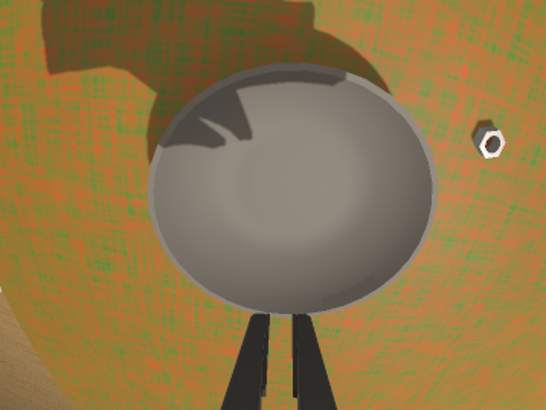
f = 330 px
Prompt: Report the depth value at the spot at pixel (x=383, y=75). In cm, please.
Response: about 14.9 centimeters

Prompt: i need the depth for the spot at pixel (x=41, y=19)
In cm, please.
Response: about 13.4 centimeters

Prompt: I need the actual distance from the nut @ (x=493, y=145) to the bowl @ (x=293, y=189), not the on-screen one. In cm, please.
Response: about 12.0 centimeters

Prompt: the spot at pixel (x=167, y=38) vs the spot at pixel (x=282, y=333), which is further away
Response: the spot at pixel (x=282, y=333)

